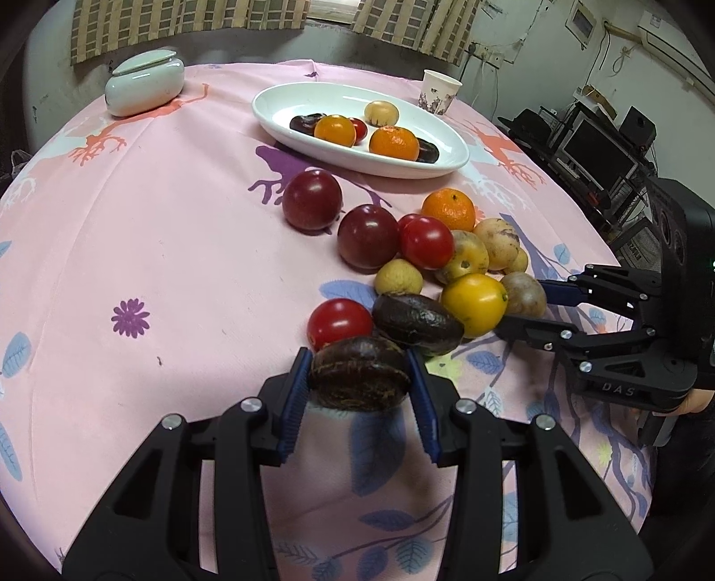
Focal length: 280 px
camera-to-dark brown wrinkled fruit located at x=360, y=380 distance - 9.8 centimeters
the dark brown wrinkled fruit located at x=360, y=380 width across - 3.9 centimeters
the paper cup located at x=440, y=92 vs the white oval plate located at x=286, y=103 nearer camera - The white oval plate
